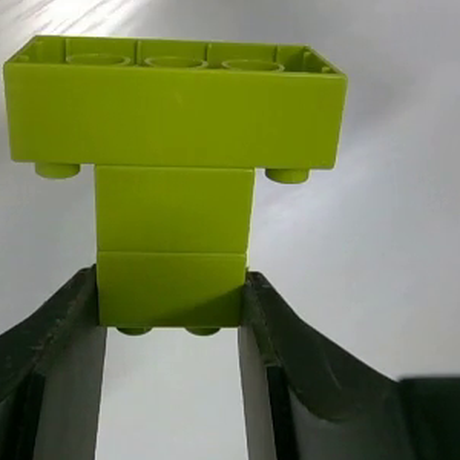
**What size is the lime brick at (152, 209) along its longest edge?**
About 3.1 centimetres

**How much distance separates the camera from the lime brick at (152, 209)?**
About 12.2 centimetres

